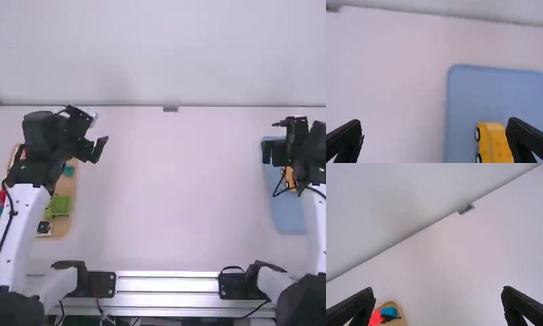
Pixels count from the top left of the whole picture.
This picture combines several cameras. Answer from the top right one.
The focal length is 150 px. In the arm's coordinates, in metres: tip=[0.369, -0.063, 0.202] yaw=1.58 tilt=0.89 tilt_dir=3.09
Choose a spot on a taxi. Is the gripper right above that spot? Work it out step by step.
Taxi: pixel (496, 143)
Spot straight below the gripper: (427, 138)
Offset right in the image ~ 0.122 m
Offset up in the image ~ -0.010 m
Image right, in the arm's axes = (cos(yaw), sin(yaw)) = (cos(1.58), sin(1.58)) = (-0.009, 1.000)
Image up, in the arm's axes = (-sin(yaw), cos(yaw)) = (-1.000, -0.009)
Move = offset right * image right + offset up * image up = 0.122 * (-0.009, 1.000) + (-0.010) * (-1.000, -0.009) = (0.009, 0.122) m
Target = tip + move = (0.369, -0.063) + (0.009, 0.122) = (0.378, 0.059) m
Length of the move = sqrt(0.009**2 + 0.122**2) = 0.122 m
Lined up (within 0.02 m)? 0.122 >= 0.02, so no
